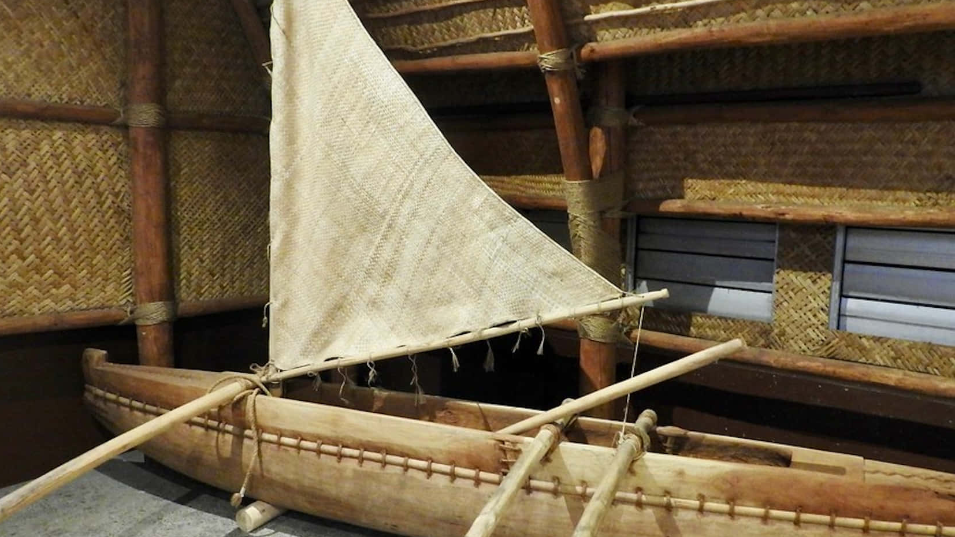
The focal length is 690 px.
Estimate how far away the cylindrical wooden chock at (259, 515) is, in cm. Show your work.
Opposite edges: (241, 531), (281, 509)
Actual size ≈ 18.2 cm
Size in the image = √((281 - 241)² + (531 - 509)²) = 46 px
Depth = focal length · actual size / size in the image = 690 · 18.2 / 46 = 273.0 cm
